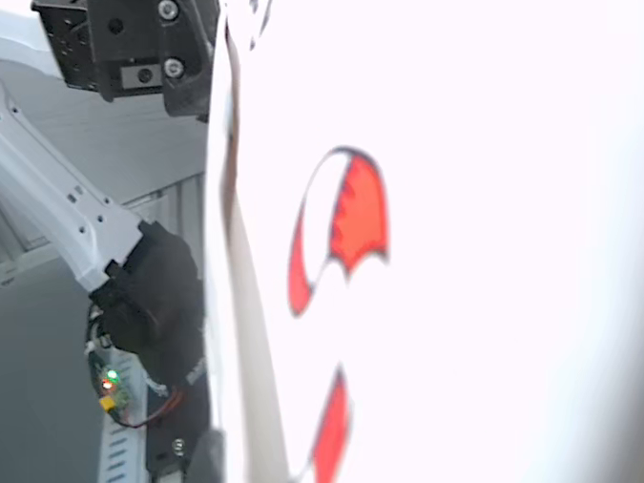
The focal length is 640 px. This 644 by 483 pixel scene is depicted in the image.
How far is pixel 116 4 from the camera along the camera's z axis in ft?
0.788

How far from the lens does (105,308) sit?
557 mm

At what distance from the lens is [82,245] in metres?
0.530

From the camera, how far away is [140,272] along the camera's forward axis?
548mm

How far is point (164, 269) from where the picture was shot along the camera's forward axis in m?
0.565

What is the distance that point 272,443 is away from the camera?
0.242 feet

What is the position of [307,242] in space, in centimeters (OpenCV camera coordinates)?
(-0.2, 0.0, 7.5)

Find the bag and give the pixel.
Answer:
[584, 138]

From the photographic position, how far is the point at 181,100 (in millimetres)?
252

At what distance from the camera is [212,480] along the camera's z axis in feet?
0.296
